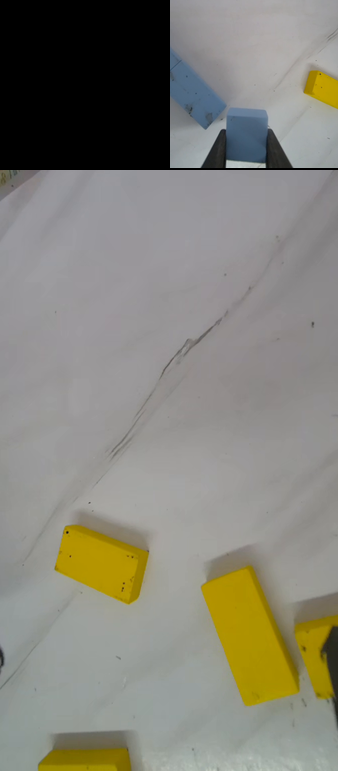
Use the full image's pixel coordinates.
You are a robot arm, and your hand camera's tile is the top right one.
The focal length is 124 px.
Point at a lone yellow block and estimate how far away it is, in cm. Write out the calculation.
Pixel: (329, 91)
Edge pixels: (324, 102), (335, 79)
Size in pixels = √((335 − 324)² + (102 − 79)²) = 25 px
True size ≈ 3.2 cm
Distance from the camera = focal length × true size ÷ size in pixels = 124 × 3.2 ÷ 25 = 15.9 cm
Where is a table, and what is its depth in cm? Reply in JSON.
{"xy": [243, 7], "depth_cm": 15.0}
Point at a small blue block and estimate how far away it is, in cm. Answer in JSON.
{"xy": [246, 131], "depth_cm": 8.0}
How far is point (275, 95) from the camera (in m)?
0.150
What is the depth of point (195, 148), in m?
0.126
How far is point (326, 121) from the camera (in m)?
0.165
